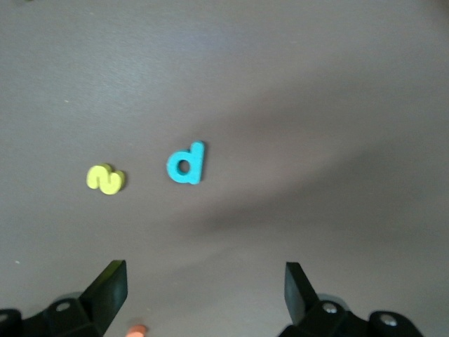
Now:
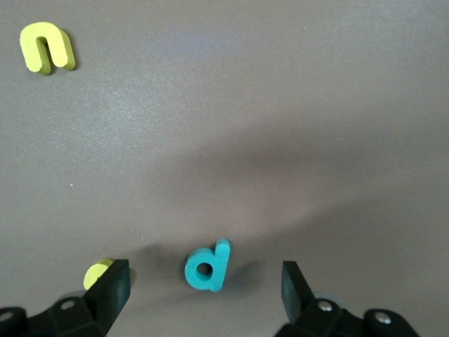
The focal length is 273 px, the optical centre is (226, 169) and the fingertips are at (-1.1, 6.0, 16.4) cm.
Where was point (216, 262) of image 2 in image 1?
[192, 158]
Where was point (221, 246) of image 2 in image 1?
[195, 144]
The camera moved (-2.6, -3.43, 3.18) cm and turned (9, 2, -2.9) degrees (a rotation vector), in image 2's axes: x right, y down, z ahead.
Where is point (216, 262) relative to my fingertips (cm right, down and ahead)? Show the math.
Same point in image 1: (192, 158)
Lens distortion: small
Corrected for the turn = (192, 158) rotated by (-9, -2, 2.9) degrees = (182, 199)
Parallax in y = 199 - 262 = -63 px
Pixels from centre = 199 - 169 = 30 px
Depth = (focal length · move down - pixels from centre · move ahead) / parallax = (273 · (-3.43) - 30 · 3.18) / (-63) = (-936.39 - 95.4) / (-63) = -1031.79 / (-63) = 16.4 cm
Right of the camera = (x - centre x) · depth / focal length = (216 - 226) · 16.4 / 273 = -0.6 cm
Down from the camera = (y - centre y) · depth / focal length = (262 - 169) · 16.4 / 273 = 5.6 cm
From the fingertips = (right, down, depth) - fingertips = (-0.6, 5.6, 16.4) - (-1.1, 6.0, 16.4) = (0.5, -0.4, 0.0) cm
Would closing now pinch that exact spot? yes
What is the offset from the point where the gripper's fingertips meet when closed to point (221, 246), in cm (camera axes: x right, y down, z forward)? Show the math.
Same point in image 1: (195, 144)
Lens distortion: small
Corrected for the turn = (195, 144) rotated by (-9, -2, 2.9) degrees = (186, 185)
Parallax in y = 185 - 246 = -61 px
Pixels from centre = 185 - 169 = 16 px
Depth = (focal length · move down - pixels from centre · move ahead) / parallax = (273 · (-3.43) - 16 · 3.18) / (-61) = (-936.39 - 50.88) / (-61) = -987.27 / (-61) = 16.2 cm
Right of the camera = (x - centre x) · depth / focal length = (221 - 226) · 16.2 / 273 = -0.3 cm
Down from the camera = (y - centre y) · depth / focal length = (246 - 169) · 16.2 / 273 = 4.6 cm
From the fingertips = (right, down, depth) - fingertips = (-0.3, 4.6, 16.2) - (-1.1, 6.0, 16.4) = (0.8, -1.4, -0.2) cm
Would closing now pinch that exact spot? maybe
